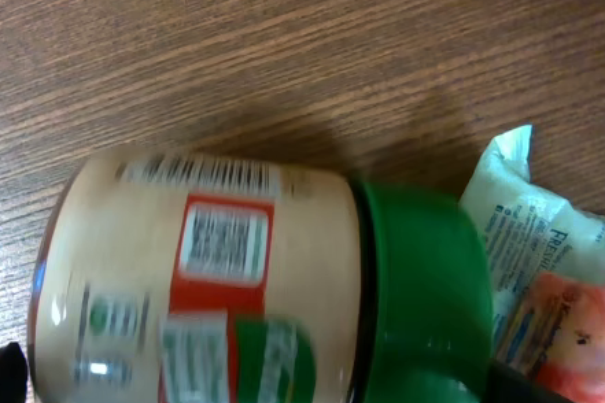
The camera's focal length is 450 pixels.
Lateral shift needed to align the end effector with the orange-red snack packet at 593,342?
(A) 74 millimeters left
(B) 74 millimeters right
B
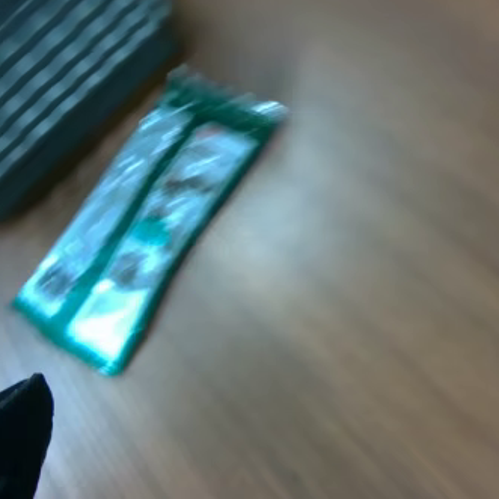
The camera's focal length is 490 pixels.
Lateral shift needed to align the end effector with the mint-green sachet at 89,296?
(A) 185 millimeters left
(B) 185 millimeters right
A
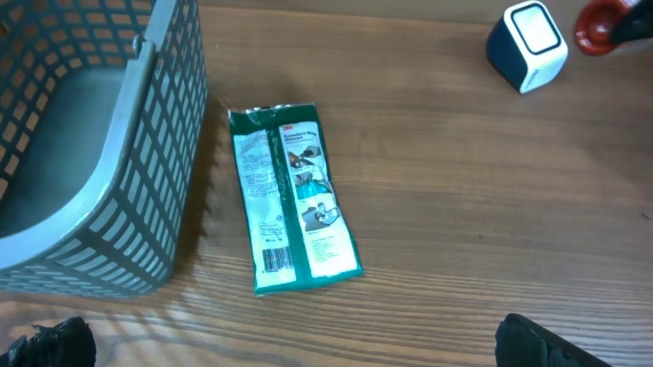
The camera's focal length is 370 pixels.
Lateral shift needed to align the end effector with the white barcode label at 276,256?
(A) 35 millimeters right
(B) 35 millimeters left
B
